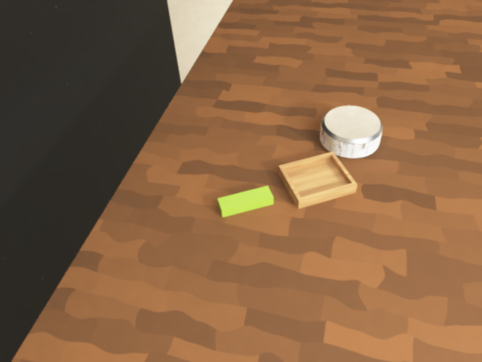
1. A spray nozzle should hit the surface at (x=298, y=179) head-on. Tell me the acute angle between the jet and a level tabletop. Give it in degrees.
90 degrees
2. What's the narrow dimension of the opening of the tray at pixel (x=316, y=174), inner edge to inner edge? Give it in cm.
5.8 centimeters
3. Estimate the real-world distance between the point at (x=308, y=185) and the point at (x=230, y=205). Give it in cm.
10.8 centimeters
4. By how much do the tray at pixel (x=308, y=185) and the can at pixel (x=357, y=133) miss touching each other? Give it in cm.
0.7 centimeters
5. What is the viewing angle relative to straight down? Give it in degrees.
45 degrees
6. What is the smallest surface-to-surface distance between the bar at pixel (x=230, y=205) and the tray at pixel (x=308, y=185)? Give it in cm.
2.6 centimeters
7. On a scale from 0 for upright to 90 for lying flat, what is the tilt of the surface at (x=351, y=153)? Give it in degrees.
0 degrees
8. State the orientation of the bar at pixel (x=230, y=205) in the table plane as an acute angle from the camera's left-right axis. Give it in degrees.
17 degrees
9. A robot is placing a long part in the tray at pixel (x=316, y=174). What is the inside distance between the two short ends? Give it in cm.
7.1 centimeters
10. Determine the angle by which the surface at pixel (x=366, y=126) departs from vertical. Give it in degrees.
90 degrees
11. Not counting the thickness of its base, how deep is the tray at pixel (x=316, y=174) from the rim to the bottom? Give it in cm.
1.0 centimeters
